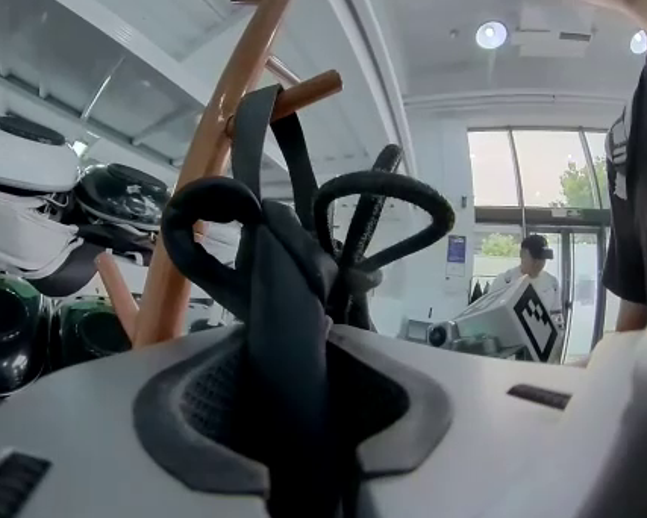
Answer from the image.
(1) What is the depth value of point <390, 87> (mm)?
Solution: 1464 millimetres
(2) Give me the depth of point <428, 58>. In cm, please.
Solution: 310.9 centimetres
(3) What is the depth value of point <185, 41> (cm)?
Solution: 101.2 centimetres
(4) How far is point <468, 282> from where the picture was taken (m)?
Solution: 3.714 metres
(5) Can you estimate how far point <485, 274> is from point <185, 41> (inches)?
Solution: 202.6 inches
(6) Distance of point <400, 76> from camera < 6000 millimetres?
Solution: yes
